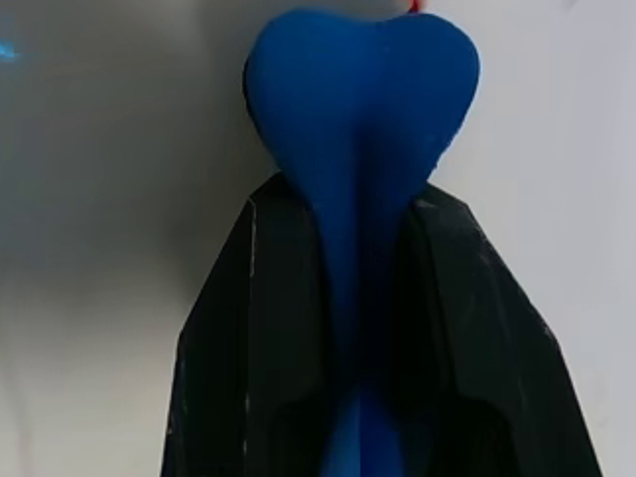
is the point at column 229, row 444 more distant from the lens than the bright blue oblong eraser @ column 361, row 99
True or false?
false
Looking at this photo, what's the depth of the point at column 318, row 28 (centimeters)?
approximately 11.4 centimeters
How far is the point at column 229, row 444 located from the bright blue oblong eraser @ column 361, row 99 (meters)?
approximately 0.056 meters
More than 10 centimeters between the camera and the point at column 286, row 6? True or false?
true
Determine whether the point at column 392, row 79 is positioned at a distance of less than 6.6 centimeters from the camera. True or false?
false
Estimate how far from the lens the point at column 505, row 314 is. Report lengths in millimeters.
approximately 94 millimeters
